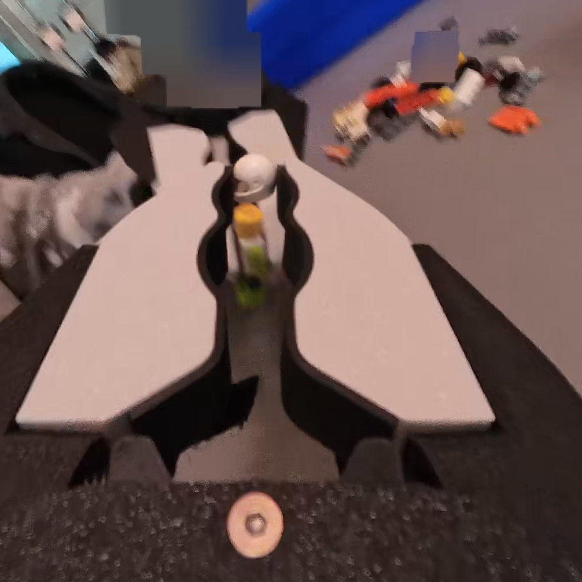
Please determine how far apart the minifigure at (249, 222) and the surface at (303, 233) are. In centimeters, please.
The distance is about 6.5 cm.
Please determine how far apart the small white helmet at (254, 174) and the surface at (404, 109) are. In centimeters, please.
The distance is about 28.0 cm.
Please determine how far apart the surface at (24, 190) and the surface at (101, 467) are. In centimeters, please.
The distance is about 44.0 cm.
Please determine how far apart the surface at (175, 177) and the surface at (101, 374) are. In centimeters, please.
The distance is about 13.5 cm.
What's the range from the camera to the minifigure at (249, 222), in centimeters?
Estimated at 15.9 cm.
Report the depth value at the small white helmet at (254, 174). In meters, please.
Estimated at 0.139 m.
